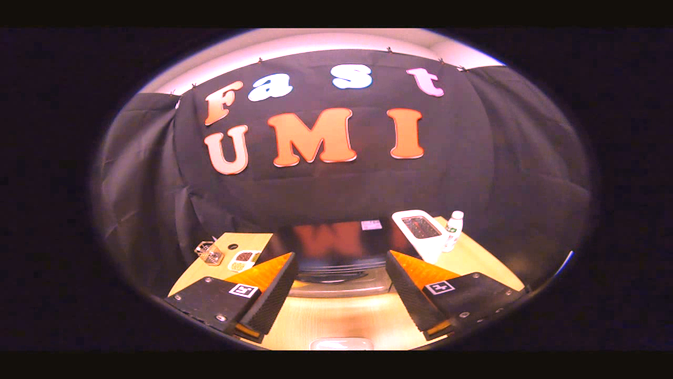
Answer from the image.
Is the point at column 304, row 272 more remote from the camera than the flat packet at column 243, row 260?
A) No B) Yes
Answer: A) No
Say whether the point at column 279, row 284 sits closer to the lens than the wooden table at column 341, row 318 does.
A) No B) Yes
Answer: B) Yes
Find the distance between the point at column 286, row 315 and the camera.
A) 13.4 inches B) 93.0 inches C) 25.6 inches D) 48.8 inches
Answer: A) 13.4 inches
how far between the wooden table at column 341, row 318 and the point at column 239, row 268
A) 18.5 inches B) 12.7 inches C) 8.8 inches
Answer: A) 18.5 inches
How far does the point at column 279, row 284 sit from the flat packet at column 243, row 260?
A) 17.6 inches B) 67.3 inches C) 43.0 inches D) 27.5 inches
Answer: D) 27.5 inches
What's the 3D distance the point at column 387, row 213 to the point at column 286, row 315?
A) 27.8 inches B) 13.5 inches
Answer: A) 27.8 inches
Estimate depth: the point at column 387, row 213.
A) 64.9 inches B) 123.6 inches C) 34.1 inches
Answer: C) 34.1 inches
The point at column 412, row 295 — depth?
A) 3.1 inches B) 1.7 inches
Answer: A) 3.1 inches
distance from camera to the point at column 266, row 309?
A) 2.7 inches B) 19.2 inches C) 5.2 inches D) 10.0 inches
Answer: A) 2.7 inches
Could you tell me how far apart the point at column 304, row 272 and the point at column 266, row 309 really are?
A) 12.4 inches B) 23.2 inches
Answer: A) 12.4 inches
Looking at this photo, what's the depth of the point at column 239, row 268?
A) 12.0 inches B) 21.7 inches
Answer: B) 21.7 inches
